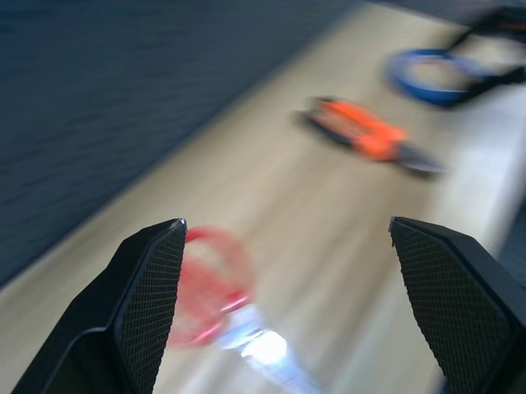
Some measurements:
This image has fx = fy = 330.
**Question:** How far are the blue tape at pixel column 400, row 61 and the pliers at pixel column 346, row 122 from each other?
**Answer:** ~6.3 inches

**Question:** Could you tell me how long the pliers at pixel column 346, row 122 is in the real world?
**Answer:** ~6.0 inches

